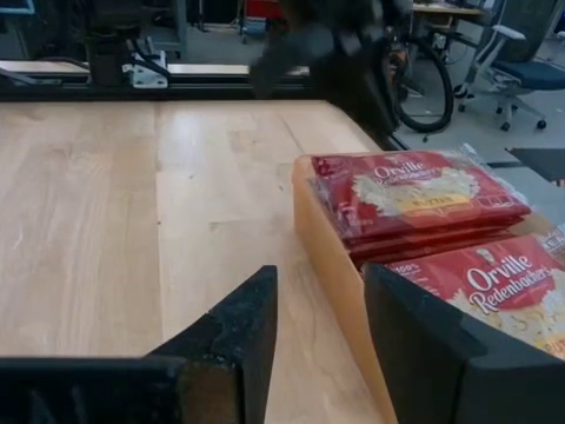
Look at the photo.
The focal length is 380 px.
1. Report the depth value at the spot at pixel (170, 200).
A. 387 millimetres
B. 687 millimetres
A. 387 millimetres
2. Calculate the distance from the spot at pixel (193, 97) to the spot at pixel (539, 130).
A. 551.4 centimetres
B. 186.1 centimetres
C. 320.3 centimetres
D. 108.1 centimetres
C. 320.3 centimetres
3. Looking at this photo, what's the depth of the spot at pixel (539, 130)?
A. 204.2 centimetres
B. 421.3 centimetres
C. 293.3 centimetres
C. 293.3 centimetres
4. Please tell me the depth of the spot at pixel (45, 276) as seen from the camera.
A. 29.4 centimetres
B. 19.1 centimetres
A. 29.4 centimetres
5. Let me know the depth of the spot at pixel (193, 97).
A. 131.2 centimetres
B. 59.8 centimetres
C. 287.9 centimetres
B. 59.8 centimetres
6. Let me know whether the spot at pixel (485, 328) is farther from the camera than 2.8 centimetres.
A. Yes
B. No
A. Yes
